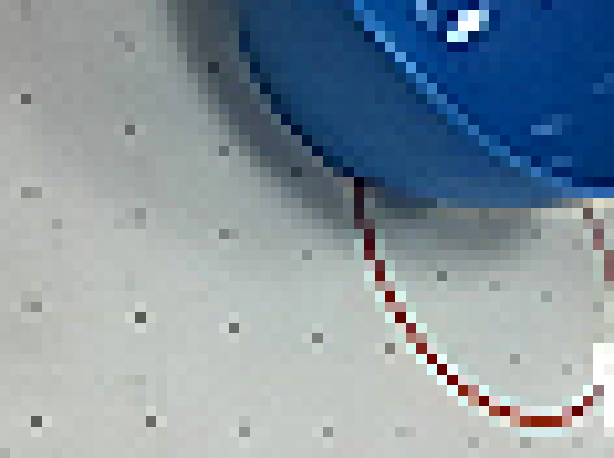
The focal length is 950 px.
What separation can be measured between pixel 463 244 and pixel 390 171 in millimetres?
66

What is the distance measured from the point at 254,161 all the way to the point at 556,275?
126 mm

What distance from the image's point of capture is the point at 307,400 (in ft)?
0.795

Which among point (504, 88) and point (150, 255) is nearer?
point (150, 255)

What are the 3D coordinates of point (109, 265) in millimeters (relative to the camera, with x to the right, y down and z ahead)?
(-45, 9, 225)

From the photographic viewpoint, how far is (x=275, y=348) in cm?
24.4

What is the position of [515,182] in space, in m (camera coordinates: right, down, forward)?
(0.051, -0.011, 0.229)

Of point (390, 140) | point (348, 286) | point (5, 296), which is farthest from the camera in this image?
point (348, 286)

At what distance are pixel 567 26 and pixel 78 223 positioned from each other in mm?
180

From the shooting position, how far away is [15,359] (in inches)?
7.98

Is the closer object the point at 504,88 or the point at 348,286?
the point at 348,286

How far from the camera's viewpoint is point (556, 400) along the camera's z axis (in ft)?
0.988

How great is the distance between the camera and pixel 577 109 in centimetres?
30.2

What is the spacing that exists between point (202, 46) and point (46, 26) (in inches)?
1.77

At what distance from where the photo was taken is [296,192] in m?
0.271

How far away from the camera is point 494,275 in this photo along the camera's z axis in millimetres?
309

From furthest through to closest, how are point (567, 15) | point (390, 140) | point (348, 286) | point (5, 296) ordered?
point (567, 15)
point (348, 286)
point (390, 140)
point (5, 296)

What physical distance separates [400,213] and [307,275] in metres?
0.048

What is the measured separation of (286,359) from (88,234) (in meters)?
0.058

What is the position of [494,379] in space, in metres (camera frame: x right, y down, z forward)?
(0.058, 0.047, 0.288)

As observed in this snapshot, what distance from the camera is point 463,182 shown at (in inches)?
9.38

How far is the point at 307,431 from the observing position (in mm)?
238

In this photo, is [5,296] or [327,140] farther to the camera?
[327,140]
